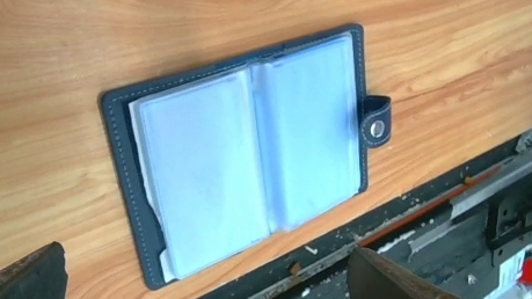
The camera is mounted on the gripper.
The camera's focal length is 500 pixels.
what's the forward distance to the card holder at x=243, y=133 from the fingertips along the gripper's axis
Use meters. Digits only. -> 0.105
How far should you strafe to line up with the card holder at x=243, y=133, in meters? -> 0.018 right
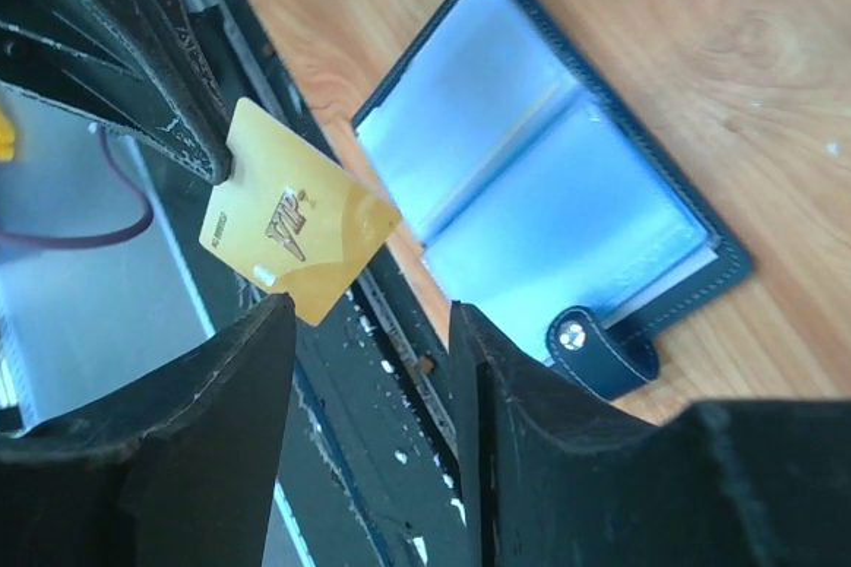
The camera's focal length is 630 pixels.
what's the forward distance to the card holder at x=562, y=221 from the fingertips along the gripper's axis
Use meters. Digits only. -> 0.068
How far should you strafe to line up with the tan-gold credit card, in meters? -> 0.023 left
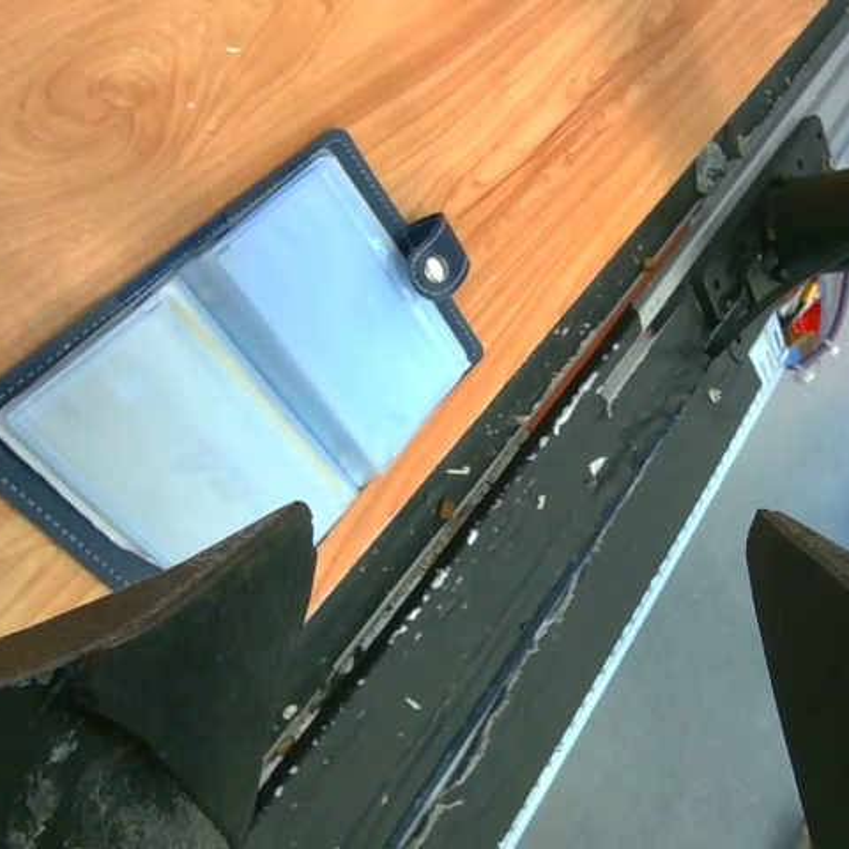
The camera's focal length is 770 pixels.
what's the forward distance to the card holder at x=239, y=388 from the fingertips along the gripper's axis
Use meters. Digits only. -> 0.081
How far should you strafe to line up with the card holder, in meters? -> 0.093 left
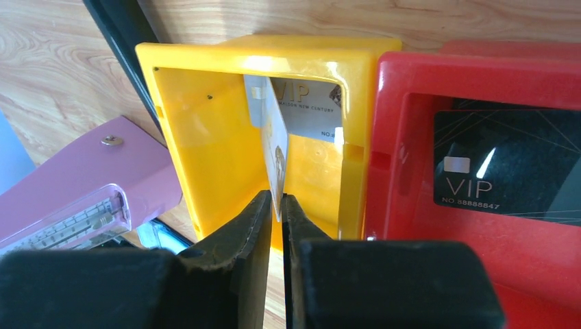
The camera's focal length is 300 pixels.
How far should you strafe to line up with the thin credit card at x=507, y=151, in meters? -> 0.102 right
